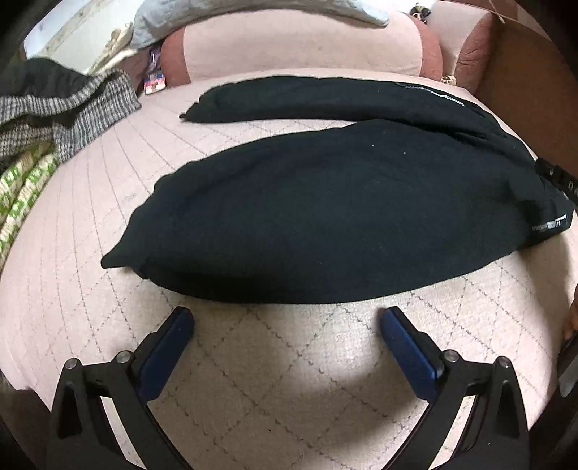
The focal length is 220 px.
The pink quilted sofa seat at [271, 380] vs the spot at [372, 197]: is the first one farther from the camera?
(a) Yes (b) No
b

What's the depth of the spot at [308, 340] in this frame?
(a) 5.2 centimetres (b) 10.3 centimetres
b

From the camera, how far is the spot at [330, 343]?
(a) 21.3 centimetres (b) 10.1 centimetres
b

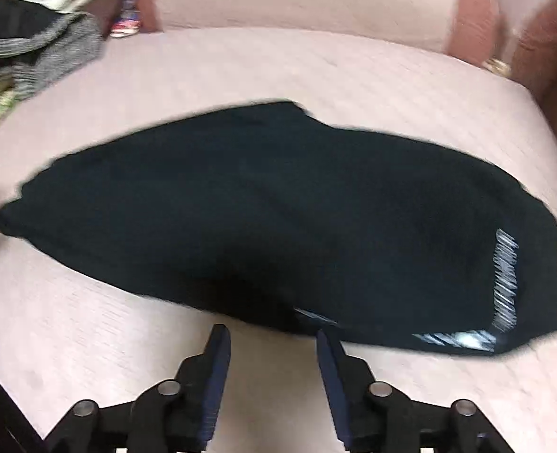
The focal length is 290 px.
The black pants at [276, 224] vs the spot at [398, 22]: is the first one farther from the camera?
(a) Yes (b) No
b

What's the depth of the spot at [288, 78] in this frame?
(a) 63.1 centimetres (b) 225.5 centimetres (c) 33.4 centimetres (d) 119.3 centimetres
c

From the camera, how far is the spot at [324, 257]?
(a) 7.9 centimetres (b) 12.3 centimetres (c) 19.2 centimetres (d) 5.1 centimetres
c

